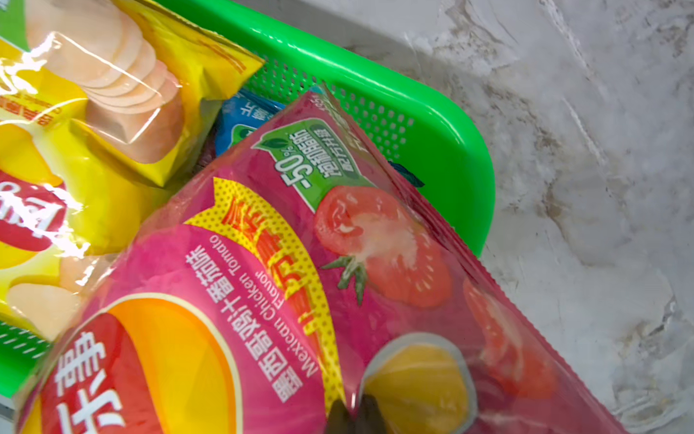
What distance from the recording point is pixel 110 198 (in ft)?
0.587

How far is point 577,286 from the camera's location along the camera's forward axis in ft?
0.952

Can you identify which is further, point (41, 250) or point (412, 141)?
point (412, 141)

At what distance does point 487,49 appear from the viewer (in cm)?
31.3

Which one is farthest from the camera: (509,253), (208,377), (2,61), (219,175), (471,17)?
(471,17)

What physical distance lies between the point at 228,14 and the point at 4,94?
12.6 centimetres

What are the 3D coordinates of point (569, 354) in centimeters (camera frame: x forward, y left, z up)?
(28.5, -19.9, -11.5)

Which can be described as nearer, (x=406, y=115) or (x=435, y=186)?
(x=406, y=115)

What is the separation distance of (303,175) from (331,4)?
0.274 meters

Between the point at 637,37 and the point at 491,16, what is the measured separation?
139 millimetres

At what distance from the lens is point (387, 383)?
85mm

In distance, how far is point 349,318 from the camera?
0.091 m

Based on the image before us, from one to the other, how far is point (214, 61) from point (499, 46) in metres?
0.261

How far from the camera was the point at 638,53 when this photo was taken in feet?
1.007

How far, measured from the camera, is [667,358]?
0.282m

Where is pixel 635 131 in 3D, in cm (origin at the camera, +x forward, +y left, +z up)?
(30.1, -26.9, 7.4)

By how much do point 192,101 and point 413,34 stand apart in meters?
0.224

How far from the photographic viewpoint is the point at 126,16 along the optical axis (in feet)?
0.587

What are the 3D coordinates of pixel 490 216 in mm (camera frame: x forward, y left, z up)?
(205, -91, 0)

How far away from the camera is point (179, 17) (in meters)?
0.191

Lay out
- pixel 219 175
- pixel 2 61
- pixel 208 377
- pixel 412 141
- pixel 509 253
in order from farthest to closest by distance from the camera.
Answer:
pixel 509 253
pixel 412 141
pixel 2 61
pixel 219 175
pixel 208 377

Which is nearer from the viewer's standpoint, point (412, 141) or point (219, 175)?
point (219, 175)

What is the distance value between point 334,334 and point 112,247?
154 millimetres
